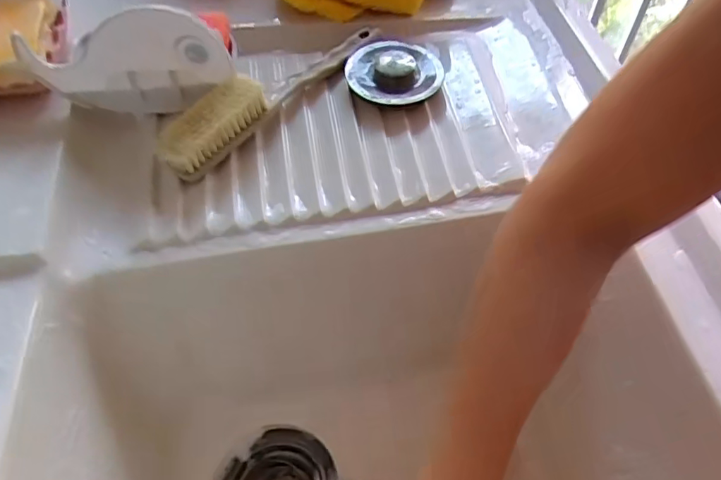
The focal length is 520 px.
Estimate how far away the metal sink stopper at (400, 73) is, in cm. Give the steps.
Opposite edges: (344, 73), (444, 73)
Real size ≈ 8.6 cm
Size in pixels = 444 - 344 = 100 px
Distance = focal length × real size / size in pixels = 520 × 8.6 / 100 = 44.7 cm
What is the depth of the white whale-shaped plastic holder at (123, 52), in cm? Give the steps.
Opposite edges: (34, 79), (221, 37)
Real size ≈ 14.5 cm
Size in pixels = √((221 - 34)² + (79 - 37)²) = 192 px
Distance = focal length × real size / size in pixels = 520 × 14.5 / 192 = 39.3 cm
